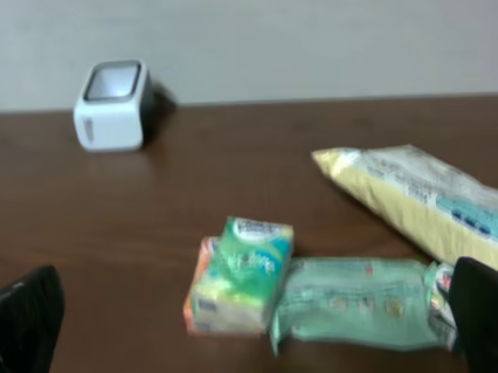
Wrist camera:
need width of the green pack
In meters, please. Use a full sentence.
A grasp on the green pack requires a jaw opening of about 0.049 m.
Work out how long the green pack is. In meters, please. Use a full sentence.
Measured along its longest side, the green pack is about 0.074 m.
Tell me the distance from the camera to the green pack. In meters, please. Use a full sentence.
The green pack has a depth from the camera of 0.254 m.
